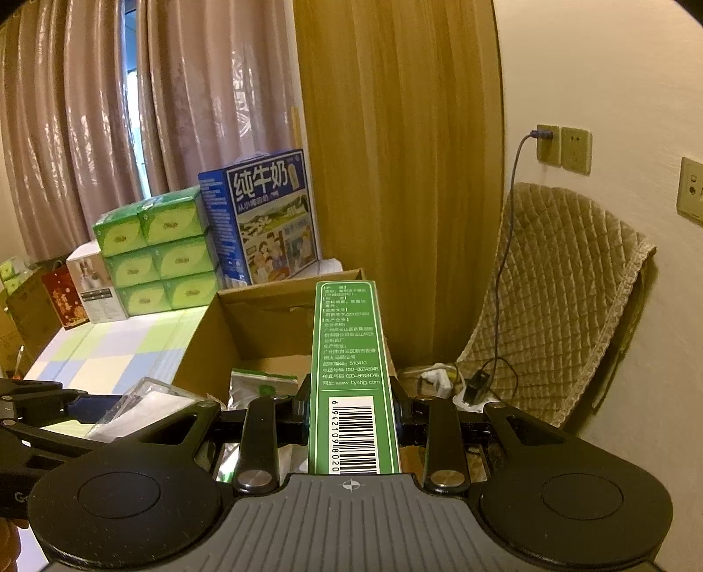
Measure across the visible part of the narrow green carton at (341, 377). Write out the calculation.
Real size ≈ 2.6 cm
Endpoints: (311, 378), (388, 376)
Size in pixels = √((388 - 311)² + (378 - 376)²) = 77 px
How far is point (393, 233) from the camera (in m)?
0.79
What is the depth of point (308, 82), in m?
0.59
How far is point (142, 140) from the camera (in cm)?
118.5
